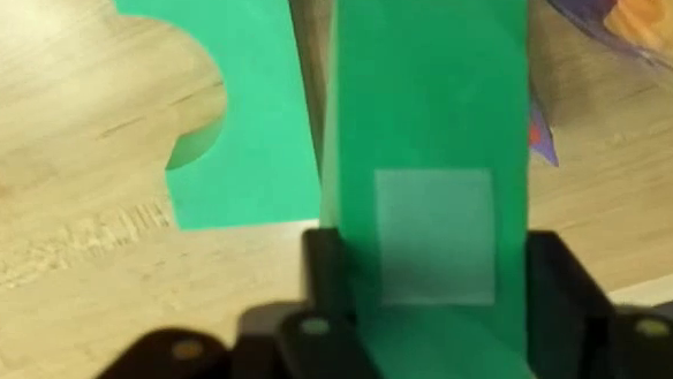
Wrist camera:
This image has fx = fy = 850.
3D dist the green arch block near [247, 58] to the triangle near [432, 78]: 0.22 m
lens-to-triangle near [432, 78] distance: 0.16 m
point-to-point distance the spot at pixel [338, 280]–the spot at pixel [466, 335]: 0.03 m
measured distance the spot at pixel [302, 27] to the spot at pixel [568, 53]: 0.13 m
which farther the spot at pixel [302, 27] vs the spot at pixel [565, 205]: the spot at pixel [565, 205]
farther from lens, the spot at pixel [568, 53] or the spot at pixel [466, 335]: the spot at pixel [568, 53]
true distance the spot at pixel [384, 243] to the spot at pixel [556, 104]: 0.28 m
